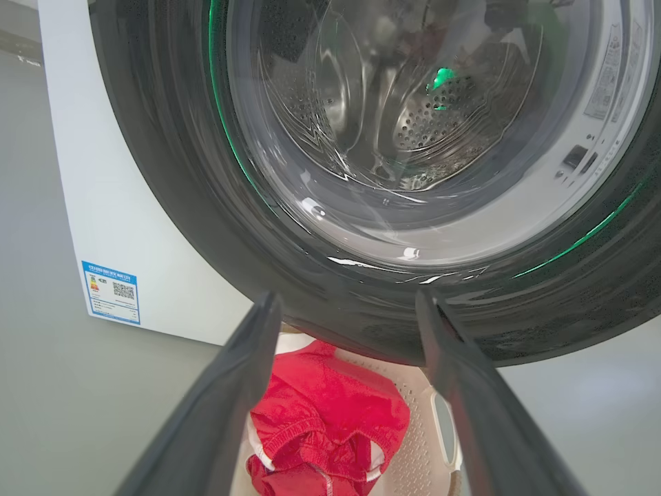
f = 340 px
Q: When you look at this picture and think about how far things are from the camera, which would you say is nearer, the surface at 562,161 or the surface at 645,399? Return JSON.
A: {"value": "surface at 562,161"}
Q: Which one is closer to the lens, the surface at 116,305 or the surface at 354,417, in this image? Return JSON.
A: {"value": "surface at 354,417"}
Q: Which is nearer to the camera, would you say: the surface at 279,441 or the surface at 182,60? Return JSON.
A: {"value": "surface at 182,60"}
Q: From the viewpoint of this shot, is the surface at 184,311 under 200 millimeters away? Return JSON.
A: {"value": false}
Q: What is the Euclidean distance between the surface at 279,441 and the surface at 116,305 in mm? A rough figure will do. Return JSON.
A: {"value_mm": 291}
